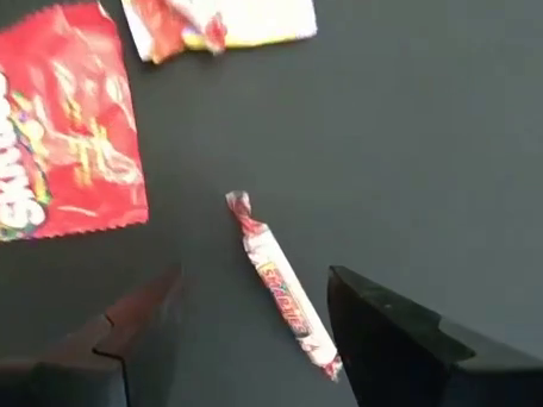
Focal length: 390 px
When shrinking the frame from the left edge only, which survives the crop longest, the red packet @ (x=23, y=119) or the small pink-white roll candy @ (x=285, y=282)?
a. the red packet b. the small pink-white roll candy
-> b
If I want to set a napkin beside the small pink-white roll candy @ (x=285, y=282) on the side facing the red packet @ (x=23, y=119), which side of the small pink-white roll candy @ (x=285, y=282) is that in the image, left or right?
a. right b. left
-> b
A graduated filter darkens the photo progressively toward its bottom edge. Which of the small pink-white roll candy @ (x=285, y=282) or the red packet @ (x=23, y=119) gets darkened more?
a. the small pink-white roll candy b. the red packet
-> a
